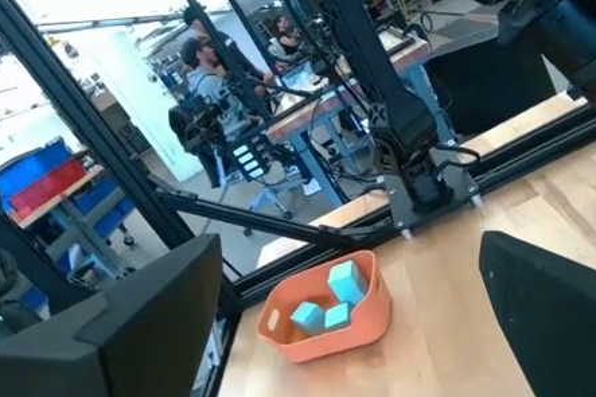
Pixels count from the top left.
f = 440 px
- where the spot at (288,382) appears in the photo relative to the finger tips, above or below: below
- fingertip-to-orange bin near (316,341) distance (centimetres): 41
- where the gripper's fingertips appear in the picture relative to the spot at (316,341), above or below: above
